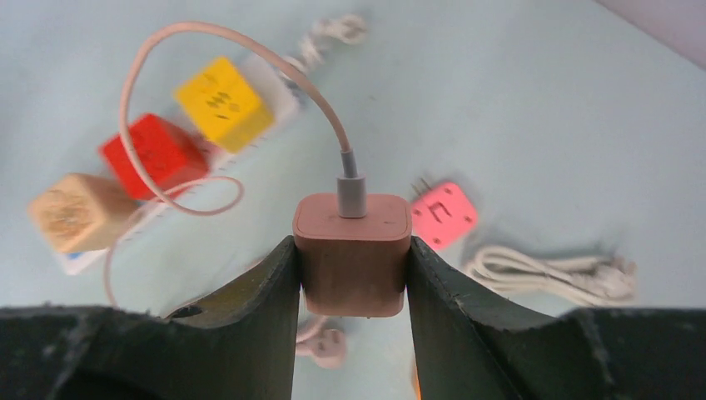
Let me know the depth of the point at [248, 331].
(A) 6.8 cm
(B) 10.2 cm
(A) 6.8 cm
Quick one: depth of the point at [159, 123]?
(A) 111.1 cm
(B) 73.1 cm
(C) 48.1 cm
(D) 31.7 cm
(D) 31.7 cm
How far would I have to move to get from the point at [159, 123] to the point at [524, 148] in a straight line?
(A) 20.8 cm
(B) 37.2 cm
(B) 37.2 cm
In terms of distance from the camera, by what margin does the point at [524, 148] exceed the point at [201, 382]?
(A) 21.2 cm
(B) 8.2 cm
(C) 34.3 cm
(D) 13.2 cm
(C) 34.3 cm
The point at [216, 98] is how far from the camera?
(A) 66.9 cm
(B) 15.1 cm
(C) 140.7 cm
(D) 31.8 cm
(D) 31.8 cm
